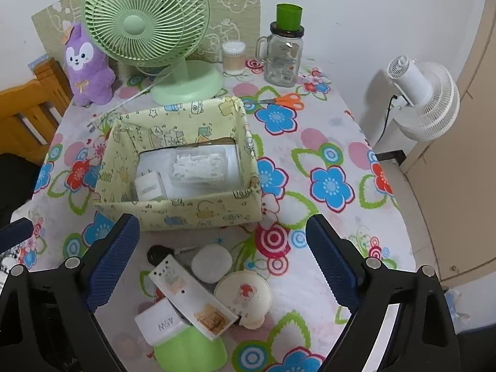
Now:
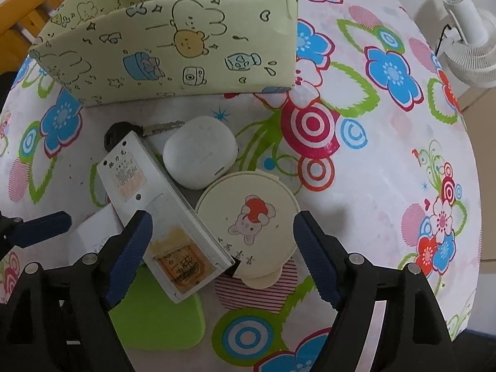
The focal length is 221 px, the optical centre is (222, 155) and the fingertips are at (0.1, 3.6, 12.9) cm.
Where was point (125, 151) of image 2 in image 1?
[169, 266]
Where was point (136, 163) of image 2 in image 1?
[178, 273]
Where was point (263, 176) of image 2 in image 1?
[248, 272]
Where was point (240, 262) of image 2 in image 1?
[241, 317]
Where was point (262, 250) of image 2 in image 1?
[252, 309]
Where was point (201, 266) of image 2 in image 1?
[223, 320]
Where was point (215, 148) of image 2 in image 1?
[221, 262]
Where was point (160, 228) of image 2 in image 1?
[199, 306]
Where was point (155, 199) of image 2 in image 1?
[193, 292]
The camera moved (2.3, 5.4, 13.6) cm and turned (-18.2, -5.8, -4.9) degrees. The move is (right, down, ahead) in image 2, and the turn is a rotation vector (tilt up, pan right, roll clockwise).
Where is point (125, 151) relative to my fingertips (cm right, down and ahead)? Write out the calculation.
Match in image 1: (169, 266)
Lens distortion: too large to triangulate
Depth by eye ≈ 15.4 cm
Right of the camera ≈ -7.2 cm
Down from the camera ≈ -0.3 cm
Offset = (right, down, depth) - fingertips = (-7.2, -0.3, 15.4) - (0.1, 3.6, 12.9) = (-7.3, -3.9, 2.5) cm
Between the fingers? no
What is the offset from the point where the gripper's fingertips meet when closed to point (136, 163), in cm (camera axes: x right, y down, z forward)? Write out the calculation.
Match in image 1: (178, 273)
Lens distortion: too large to triangulate
Depth by eye ≈ 14.8 cm
Right of the camera ≈ -6.1 cm
Down from the camera ≈ 0.6 cm
Offset = (right, down, depth) - fingertips = (-6.1, 0.6, 14.8) - (0.1, 3.6, 12.9) = (-6.2, -3.0, 1.9) cm
Between the fingers? no
